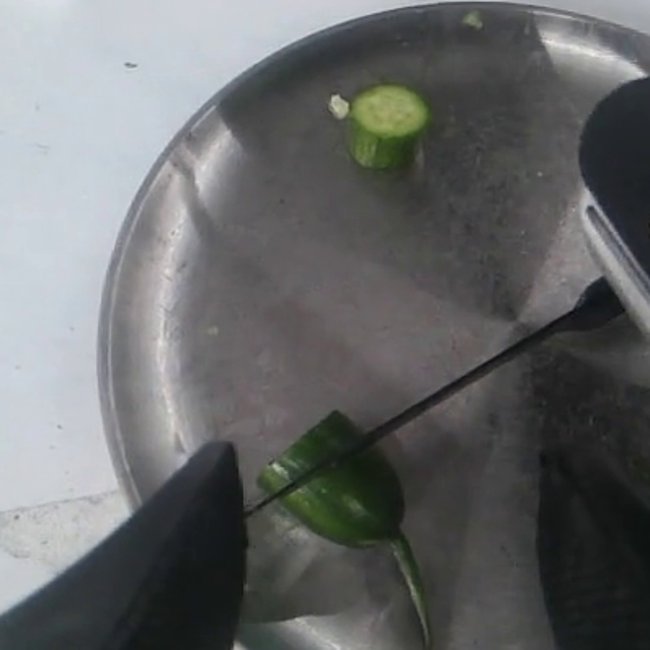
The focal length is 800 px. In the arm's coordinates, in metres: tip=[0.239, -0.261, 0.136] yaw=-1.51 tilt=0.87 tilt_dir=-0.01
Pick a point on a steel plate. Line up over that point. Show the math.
Steel plate: pixel (289, 283)
Spot straight below the gripper: (350, 612)
Error right in the image ≈ -0.023 m
Error up in the image ≈ 0.102 m
Image right, in the arm's axes = (cos(yaw), sin(yaw)) = (cos(-1.51), sin(-1.51)) = (0.061, -0.998)
Image up, in the arm's axes = (-sin(yaw), cos(yaw)) = (0.998, 0.061)
Move = error right * image right + error up * image up = -0.023 * (0.061, -0.998) + 0.102 * (0.998, 0.061) = (0.100, 0.029) m
New position = tip + move = (0.239, -0.261) + (0.100, 0.029) = (0.339, -0.232) m
Distance to move = sqrt(0.100^2 + 0.029^2) = 0.104 m
Lined up already (within 0.02 m)? 0.104 >= 0.02, so no
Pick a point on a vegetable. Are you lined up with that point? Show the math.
Vegetable: pixel (387, 111)
Spot straight below the gripper: (350, 612)
Error right in the image ≈ 0.008 m
Error up in the image ≈ 0.164 m
Image right, in the arm's axes = (cos(yaw), sin(yaw)) = (cos(-1.51), sin(-1.51)) = (0.061, -0.998)
Image up, in the arm's axes = (-sin(yaw), cos(yaw)) = (0.998, 0.061)
Move = error right * image right + error up * image up = 0.008 * (0.061, -0.998) + 0.164 * (0.998, 0.061) = (0.164, 0.002) m
New position = tip + move = (0.239, -0.261) + (0.164, 0.002) = (0.403, -0.259) m
Distance to move = sqrt(0.164^2 + 0.002^2) = 0.164 m
Lined up (within 0.02 m)? 0.164 >= 0.02, so no
